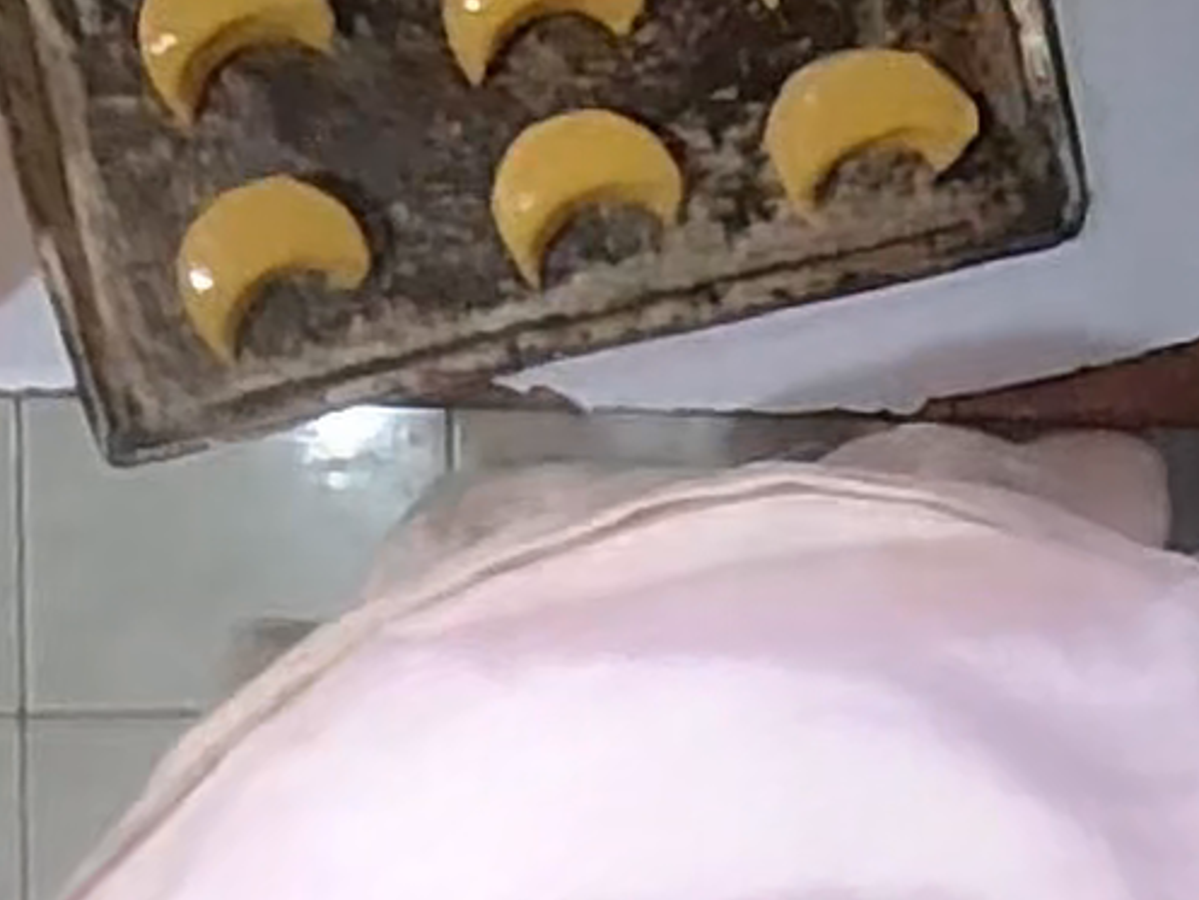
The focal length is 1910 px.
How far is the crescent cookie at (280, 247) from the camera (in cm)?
59.7
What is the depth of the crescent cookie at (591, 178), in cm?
60.6
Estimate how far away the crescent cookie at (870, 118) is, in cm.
60.4
